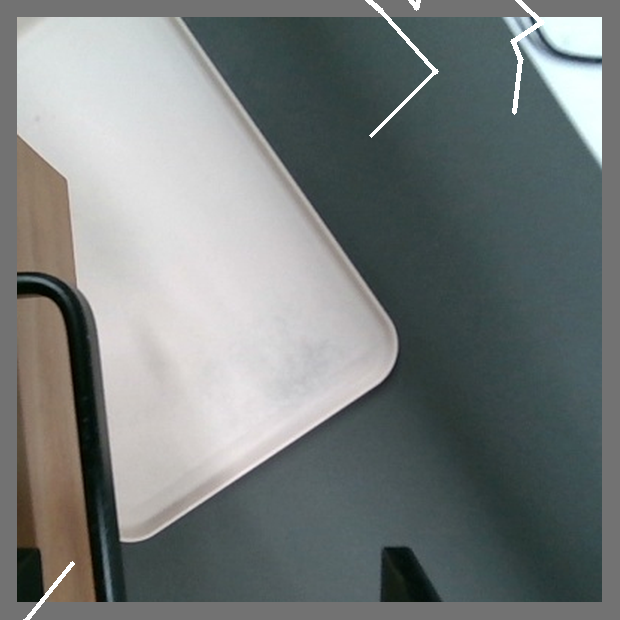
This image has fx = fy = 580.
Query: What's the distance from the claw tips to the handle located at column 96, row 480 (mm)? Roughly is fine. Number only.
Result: 42
